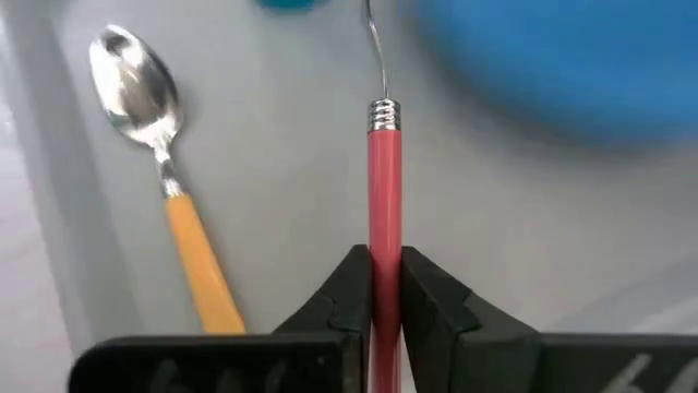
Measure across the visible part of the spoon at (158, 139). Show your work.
Actual size ≈ 17.2 cm
Opposite edges: (106, 26), (244, 325)
Size in the image = √((244 - 106)² + (325 - 26)²) = 329 px
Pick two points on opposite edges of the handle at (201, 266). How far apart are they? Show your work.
Actual size ≈ 1.6 cm
Opposite edges: (186, 273), (216, 261)
Size in the image = √((216 - 186)² + (273 - 261)²) = 32 px
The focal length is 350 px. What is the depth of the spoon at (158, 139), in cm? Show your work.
Depth = focal length · actual size / size in the image = 350 · 17.2 / 329 = 18.3 cm
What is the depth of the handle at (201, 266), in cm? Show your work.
Depth = focal length · actual size / size in the image = 350 · 1.6 / 32 = 17.5 cm
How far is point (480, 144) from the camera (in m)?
0.19
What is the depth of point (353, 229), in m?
0.18
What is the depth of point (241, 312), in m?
0.17
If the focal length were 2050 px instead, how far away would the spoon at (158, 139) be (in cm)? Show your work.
Depth = focal length · actual size / size in the image = 2050 · 17.2 / 329 = 107.2 cm
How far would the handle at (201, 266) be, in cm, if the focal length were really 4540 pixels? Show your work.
Depth = focal length · actual size / size in the image = 4540 · 1.6 / 32 = 227.0 cm
